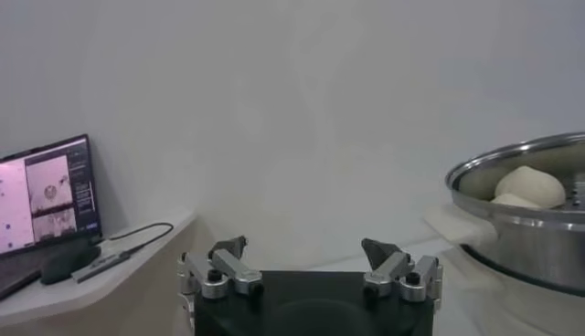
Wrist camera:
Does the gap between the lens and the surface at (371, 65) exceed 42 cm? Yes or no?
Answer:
yes
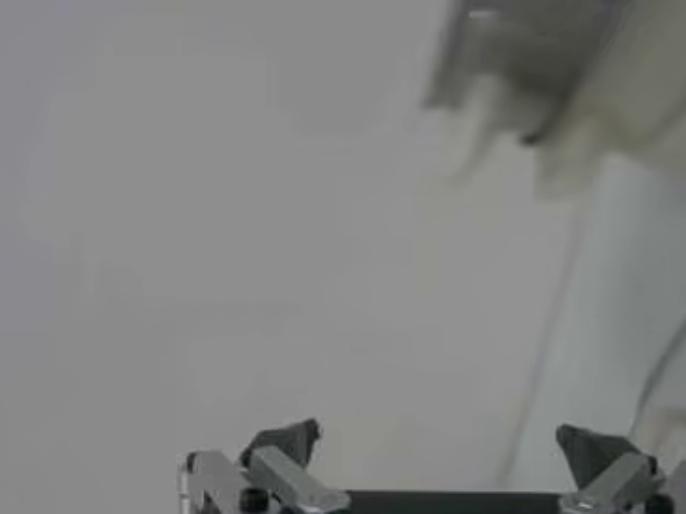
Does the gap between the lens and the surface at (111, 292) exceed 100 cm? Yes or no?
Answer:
no
